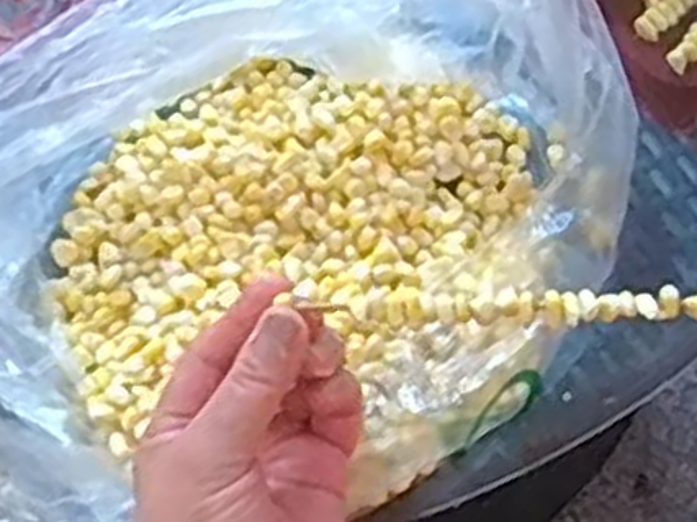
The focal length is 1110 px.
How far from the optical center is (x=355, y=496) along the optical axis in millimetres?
448

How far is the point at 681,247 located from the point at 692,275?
1.4 cm

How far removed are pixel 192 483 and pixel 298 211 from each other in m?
0.16

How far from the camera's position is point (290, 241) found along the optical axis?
0.50 metres

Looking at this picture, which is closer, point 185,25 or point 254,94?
point 185,25

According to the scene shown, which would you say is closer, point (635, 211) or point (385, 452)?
point (385, 452)

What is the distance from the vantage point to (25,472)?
423mm

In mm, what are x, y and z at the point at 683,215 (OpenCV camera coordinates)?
(154, -21, 496)

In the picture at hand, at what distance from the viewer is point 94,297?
0.51 metres

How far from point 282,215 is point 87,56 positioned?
0.337 feet

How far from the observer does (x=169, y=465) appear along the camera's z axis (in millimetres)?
371

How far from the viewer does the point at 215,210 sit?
504 mm

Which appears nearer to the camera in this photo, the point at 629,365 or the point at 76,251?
the point at 629,365

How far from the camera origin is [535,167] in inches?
19.91

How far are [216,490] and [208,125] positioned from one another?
0.21m

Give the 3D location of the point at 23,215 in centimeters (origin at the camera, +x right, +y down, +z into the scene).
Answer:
(-14.1, -2.1, 52.4)

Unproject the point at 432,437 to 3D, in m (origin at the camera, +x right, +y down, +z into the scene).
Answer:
(0.035, 0.072, 0.452)

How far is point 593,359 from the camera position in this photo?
0.47 metres

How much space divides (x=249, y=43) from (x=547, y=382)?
18.8cm

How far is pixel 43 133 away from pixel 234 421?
168 mm

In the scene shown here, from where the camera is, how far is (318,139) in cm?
52.2
